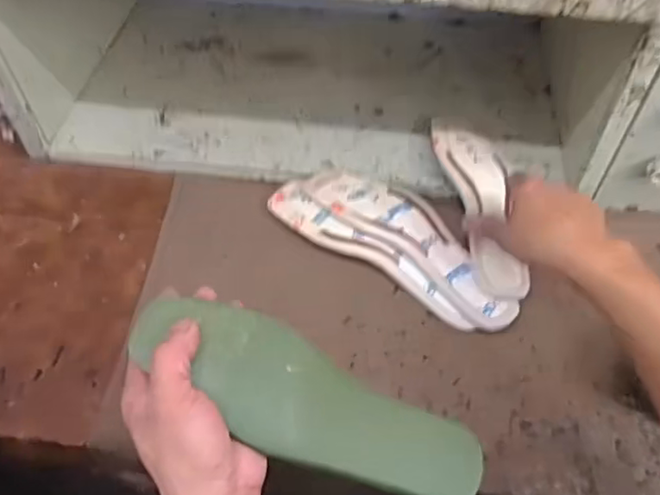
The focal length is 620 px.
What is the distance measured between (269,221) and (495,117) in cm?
28.7

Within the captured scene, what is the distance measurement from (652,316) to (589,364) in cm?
14.1

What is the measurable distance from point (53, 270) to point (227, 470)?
1.091ft

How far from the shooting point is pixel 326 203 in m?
0.602

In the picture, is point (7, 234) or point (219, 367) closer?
point (219, 367)

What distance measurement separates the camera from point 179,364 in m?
0.355

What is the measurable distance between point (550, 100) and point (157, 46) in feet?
1.572

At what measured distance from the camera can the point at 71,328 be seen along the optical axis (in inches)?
21.84

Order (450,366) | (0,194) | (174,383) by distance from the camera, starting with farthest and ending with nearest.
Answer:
(0,194) → (450,366) → (174,383)

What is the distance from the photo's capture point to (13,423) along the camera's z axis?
501mm

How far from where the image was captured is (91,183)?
64.4 cm

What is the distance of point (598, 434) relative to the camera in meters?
0.491

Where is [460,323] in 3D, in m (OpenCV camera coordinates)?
(0.116, 0.068, 0.542)

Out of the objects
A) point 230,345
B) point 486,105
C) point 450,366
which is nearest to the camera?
point 230,345

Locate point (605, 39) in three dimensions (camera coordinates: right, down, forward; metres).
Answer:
(0.296, -0.223, 0.662)

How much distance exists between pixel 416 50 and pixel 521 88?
13.7cm

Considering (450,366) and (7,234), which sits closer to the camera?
(450,366)

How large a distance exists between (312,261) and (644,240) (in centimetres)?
33.4

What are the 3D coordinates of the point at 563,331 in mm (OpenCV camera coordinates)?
(209, 75, 545)

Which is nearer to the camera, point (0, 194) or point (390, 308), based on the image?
point (390, 308)

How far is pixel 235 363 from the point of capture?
377 millimetres

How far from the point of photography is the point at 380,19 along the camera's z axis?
0.799 metres

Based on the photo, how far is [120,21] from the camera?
2.556 ft
